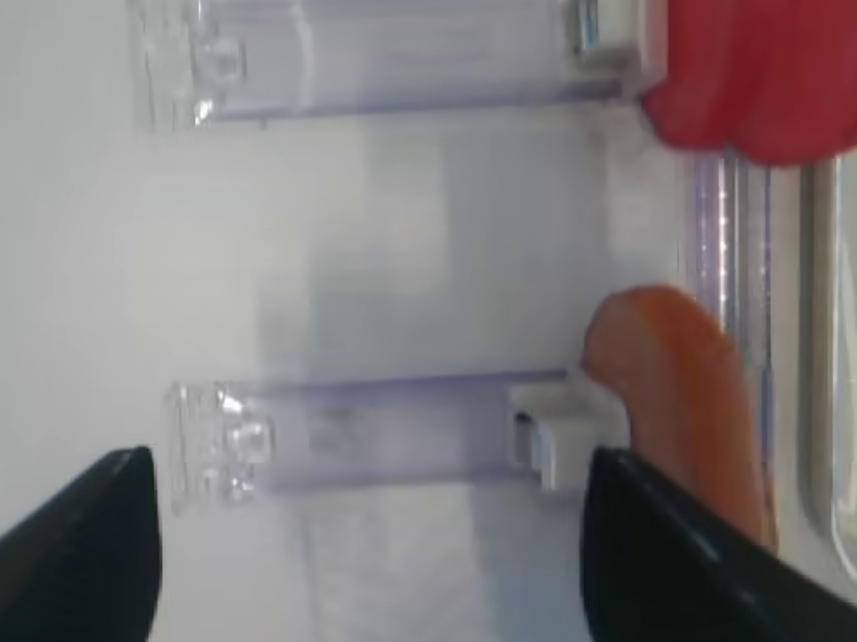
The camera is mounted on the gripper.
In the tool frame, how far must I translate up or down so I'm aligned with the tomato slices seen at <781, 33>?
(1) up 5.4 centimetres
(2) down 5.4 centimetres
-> (1) up 5.4 centimetres
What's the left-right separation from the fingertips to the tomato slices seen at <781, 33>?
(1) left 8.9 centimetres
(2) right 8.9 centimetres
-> (2) right 8.9 centimetres
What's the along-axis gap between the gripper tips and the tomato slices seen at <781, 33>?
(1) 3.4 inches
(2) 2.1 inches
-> (1) 3.4 inches
